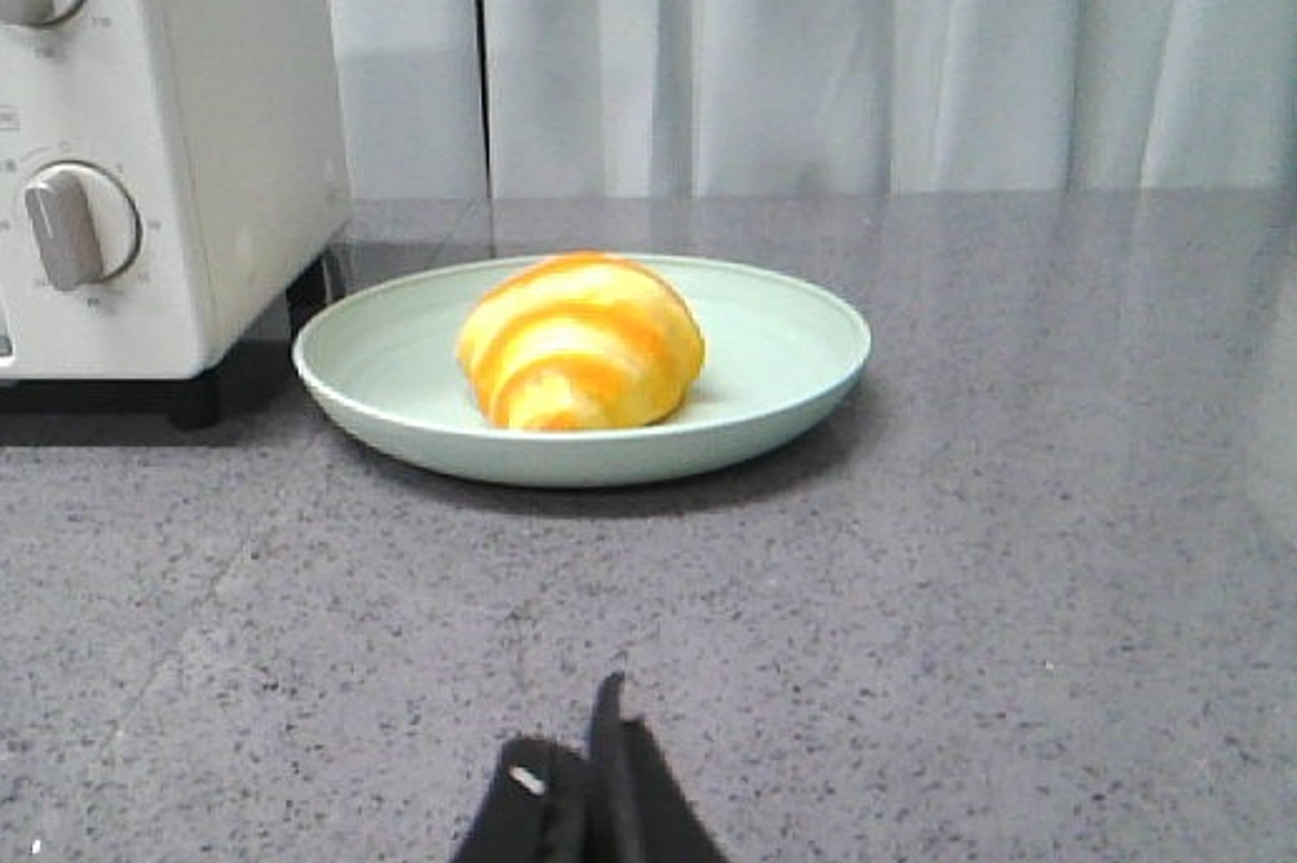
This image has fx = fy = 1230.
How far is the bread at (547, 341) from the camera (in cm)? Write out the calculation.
Physical span ≈ 8.2 cm
Edge pixels: (457, 341), (701, 341)
Span in the image = 701 - 457 = 244 px
Distance from the camera = focal length * physical span / span in the image = 1230 * 8.2 / 244 = 41.3 cm
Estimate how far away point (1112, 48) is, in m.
0.68
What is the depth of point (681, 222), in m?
0.69
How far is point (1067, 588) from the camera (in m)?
0.32
